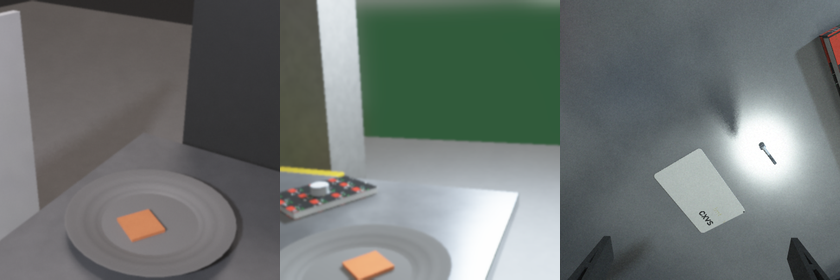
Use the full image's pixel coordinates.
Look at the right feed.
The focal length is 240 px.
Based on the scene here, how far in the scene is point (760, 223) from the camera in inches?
10.03

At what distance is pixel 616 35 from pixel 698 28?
0.062m

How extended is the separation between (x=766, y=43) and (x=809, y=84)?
50mm

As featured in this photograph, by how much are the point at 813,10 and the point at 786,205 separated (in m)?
0.176

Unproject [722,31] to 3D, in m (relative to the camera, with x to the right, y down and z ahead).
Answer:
(0.017, -0.082, 0.184)

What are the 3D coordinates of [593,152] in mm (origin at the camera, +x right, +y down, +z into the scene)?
(-99, 12, 227)

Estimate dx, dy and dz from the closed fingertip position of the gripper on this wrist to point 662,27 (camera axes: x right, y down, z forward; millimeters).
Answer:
(-29, -149, 39)

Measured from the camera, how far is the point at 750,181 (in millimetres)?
235

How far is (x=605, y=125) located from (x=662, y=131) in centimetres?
5.0

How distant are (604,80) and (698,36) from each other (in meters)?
0.085

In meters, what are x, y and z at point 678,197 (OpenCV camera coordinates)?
(-0.021, 0.057, 0.243)

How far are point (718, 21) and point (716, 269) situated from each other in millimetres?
260

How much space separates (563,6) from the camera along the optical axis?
0.181 metres

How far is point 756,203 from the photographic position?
9.66 inches

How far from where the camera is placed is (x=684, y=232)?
0.857 ft

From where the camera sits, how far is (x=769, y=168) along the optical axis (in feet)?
0.753

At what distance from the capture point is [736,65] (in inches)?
7.63

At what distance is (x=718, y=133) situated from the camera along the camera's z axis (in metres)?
0.217

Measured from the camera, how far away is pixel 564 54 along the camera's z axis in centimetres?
19.4
